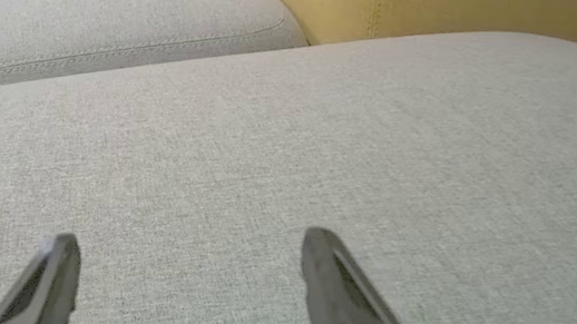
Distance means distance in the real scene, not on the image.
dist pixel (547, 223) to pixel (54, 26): 51cm
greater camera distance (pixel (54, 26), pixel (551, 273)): pixel (54, 26)
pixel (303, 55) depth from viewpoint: 44cm
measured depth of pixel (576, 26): 66cm
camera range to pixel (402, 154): 30cm
